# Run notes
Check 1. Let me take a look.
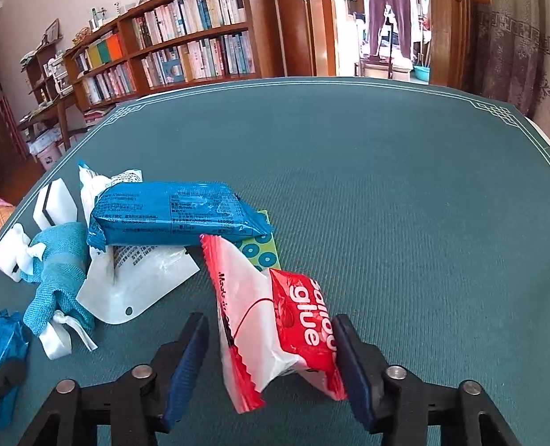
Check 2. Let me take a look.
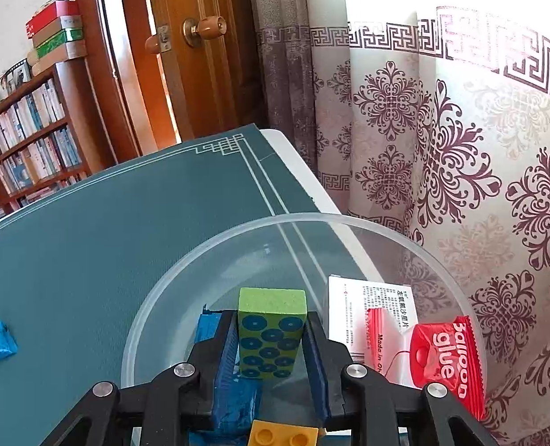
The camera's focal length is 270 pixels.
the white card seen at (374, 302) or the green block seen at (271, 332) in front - The green block
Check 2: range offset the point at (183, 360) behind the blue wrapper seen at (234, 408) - 0.045 m
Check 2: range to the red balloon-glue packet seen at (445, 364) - 0.101 m
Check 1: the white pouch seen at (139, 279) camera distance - 0.145 m
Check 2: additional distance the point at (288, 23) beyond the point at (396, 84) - 0.205 m
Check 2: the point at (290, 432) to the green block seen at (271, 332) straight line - 0.050 m
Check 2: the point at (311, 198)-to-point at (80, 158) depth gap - 0.753 m
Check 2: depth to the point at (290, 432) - 0.096 m
